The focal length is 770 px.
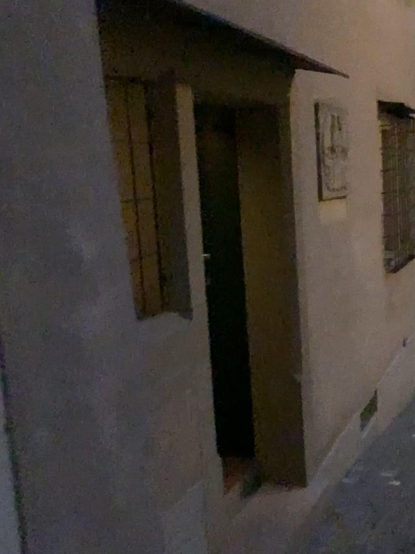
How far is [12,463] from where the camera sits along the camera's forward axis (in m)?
1.31

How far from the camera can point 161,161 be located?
283 centimetres

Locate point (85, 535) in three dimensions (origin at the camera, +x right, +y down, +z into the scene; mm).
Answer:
(-233, 494, 1476)

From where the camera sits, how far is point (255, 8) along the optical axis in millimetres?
3714

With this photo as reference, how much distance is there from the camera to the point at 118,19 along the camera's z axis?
2444mm

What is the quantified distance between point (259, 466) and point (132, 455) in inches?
111

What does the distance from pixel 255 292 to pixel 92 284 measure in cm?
276

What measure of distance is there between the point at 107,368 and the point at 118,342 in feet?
0.24

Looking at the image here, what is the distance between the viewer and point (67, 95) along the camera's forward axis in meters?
1.50

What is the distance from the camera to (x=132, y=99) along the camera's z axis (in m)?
2.78

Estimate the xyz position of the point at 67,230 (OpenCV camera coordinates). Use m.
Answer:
(-0.27, -0.09, 1.48)

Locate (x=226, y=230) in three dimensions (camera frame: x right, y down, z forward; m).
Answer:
(0.11, -0.26, 4.34)

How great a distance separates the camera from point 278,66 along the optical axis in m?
3.70

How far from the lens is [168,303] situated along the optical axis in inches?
112

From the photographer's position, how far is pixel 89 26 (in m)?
1.61
